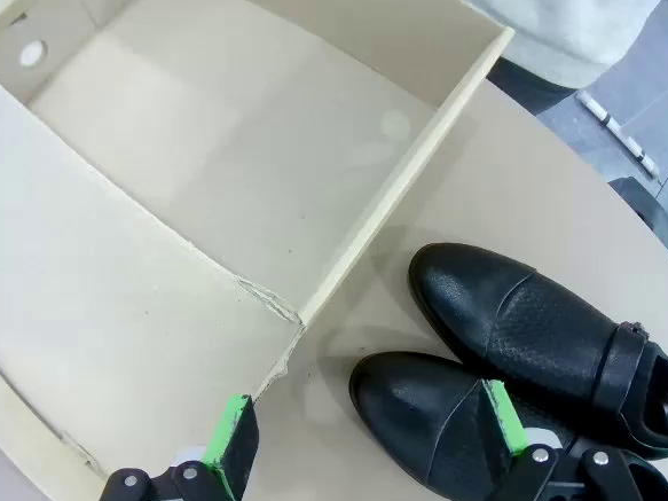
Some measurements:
| which nearer point [293, 10] vs the shoes located at [518, 326] | the shoes located at [518, 326] |
| point [345, 478] z distance from camera | 261 mm |
| point [508, 337] distance from lens | 241 mm |
| point-to-point distance the shoes located at [518, 326]–point [345, 478] | 157 mm |
| point [406, 494] distance from viewpoint | 262 mm |
| point [281, 193] z distance from camera | 301 mm |
